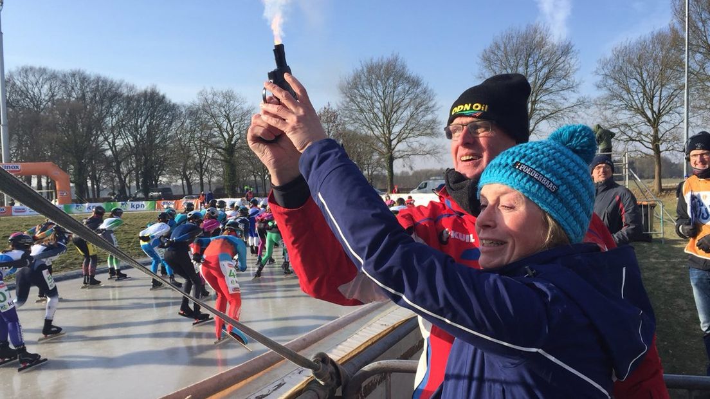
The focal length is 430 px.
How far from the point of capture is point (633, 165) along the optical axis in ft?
90.4

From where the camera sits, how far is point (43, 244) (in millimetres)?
7250

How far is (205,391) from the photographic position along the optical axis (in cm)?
338

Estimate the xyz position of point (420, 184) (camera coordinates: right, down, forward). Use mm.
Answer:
(5550, -1272, 36469)

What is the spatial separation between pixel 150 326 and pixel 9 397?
2313 mm

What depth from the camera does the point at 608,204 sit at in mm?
4930

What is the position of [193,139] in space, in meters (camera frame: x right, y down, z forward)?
(-15.26, -5.63, 41.03)

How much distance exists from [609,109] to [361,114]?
17.7 metres

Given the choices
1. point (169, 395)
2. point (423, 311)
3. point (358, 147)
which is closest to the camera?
point (423, 311)

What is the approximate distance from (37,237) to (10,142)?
1325 inches

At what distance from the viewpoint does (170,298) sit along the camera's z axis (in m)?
8.65

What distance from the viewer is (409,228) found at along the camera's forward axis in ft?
5.09

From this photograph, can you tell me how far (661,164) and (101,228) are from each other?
29300 millimetres

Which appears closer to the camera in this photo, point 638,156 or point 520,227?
point 520,227

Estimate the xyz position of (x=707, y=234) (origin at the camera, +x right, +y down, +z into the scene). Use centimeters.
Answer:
(308, 31, 378)

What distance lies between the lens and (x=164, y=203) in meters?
35.3

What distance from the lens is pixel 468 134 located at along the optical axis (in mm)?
1687

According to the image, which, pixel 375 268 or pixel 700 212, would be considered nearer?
pixel 375 268

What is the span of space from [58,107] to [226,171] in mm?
14275

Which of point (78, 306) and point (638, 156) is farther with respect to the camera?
point (638, 156)

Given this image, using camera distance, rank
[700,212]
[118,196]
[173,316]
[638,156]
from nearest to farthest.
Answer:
1. [700,212]
2. [173,316]
3. [638,156]
4. [118,196]

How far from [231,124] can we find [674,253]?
33.1m

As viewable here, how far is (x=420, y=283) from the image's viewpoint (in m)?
0.77
